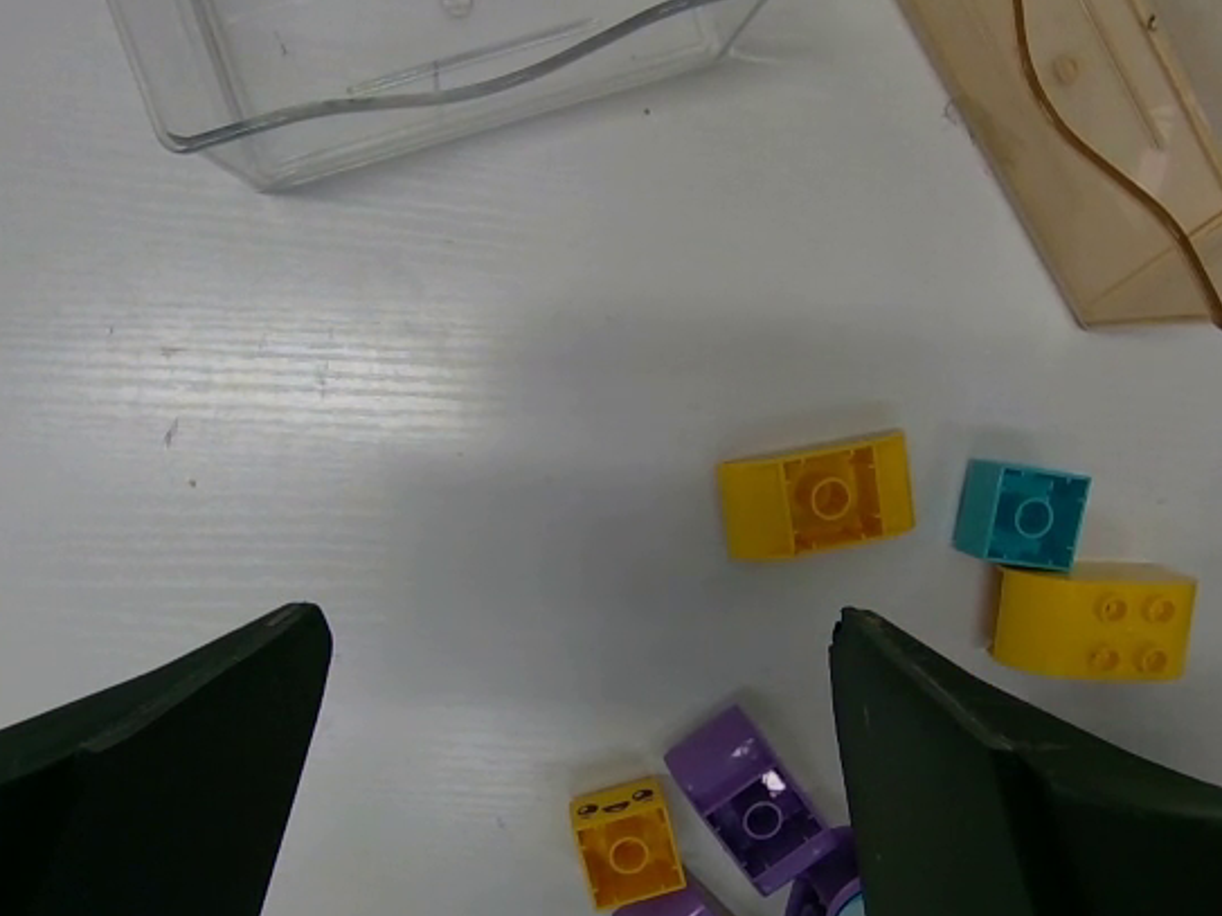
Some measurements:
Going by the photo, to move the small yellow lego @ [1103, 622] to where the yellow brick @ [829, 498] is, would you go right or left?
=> left
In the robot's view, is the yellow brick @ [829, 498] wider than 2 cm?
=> yep
